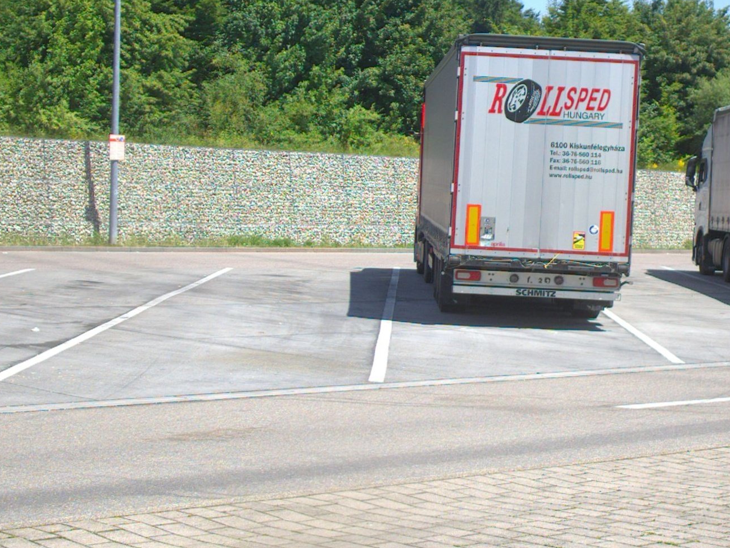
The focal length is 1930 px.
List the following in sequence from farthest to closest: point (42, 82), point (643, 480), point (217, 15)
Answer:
1. point (217, 15)
2. point (42, 82)
3. point (643, 480)

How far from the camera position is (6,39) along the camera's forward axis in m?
51.6

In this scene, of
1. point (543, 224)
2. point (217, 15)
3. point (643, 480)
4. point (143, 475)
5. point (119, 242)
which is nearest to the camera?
point (643, 480)

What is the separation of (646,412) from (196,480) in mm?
5867

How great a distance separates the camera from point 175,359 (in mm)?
20392

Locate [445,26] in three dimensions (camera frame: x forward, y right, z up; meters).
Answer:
(60.67, 2.55, 7.75)

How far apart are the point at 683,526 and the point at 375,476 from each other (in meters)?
2.84

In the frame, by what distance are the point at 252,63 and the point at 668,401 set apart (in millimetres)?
38102

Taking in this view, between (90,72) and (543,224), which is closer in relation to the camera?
(543,224)

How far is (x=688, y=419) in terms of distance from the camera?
15.4 m

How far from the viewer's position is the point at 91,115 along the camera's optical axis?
50.1 meters

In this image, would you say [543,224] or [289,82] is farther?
[289,82]

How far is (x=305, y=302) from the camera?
98.1 feet

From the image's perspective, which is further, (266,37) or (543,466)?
(266,37)

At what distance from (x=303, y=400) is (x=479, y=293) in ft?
40.3

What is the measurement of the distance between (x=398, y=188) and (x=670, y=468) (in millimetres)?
44417

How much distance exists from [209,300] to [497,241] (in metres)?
5.06

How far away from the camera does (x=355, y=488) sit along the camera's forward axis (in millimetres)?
10986

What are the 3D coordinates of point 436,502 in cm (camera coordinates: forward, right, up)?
(969, 36, -114)

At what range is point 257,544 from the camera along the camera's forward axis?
8.44 meters

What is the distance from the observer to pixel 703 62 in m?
70.3

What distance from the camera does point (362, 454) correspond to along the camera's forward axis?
41.4 feet

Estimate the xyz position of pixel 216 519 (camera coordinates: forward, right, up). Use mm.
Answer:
(8898, -686, -1119)
